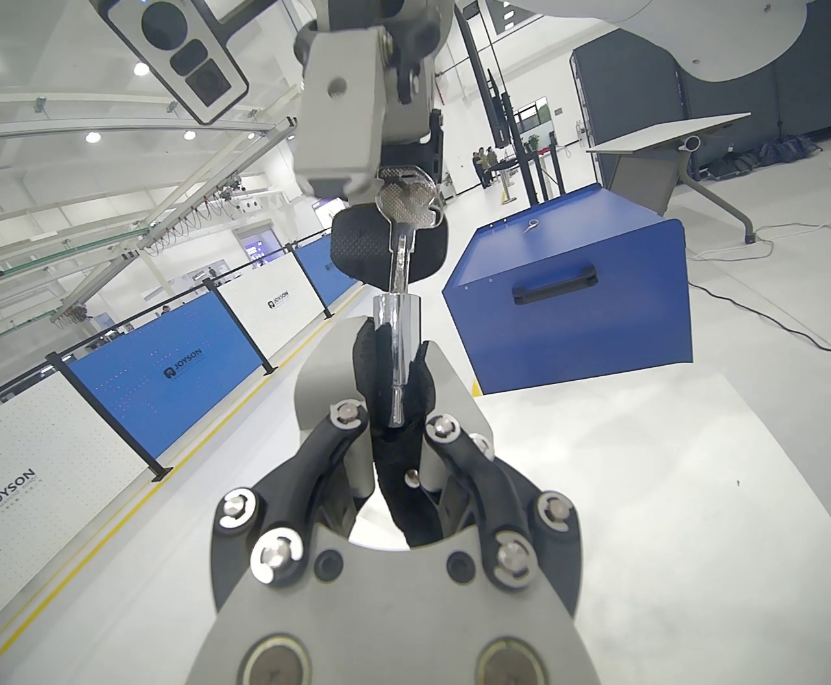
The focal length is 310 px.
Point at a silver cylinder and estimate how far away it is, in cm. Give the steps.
Pixel: (396, 310)
Endpoints: (396, 293), (396, 427)
Apparent span = 427 - 293 = 134 px
Actual span ~ 5.1 cm
Distance from the camera = focal length * actual span / apparent span = 310 * 5.1 / 134 = 11.8 cm
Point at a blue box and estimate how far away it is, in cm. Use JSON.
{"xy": [587, 293], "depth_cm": 54.9}
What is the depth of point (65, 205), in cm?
439.7
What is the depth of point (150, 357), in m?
2.519
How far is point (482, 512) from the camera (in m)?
0.069
